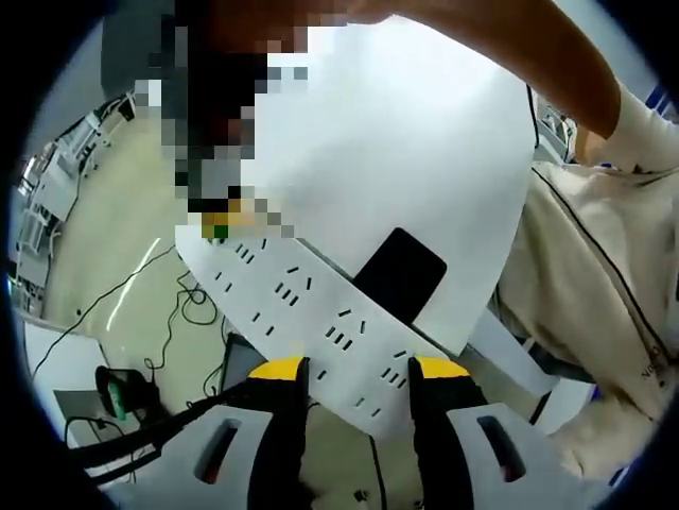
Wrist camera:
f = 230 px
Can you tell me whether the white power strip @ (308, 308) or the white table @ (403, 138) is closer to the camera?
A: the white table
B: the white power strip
B
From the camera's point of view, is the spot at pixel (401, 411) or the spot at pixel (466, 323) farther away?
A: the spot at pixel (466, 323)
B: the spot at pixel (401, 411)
A
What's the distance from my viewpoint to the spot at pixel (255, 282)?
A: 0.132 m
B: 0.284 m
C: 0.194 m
A
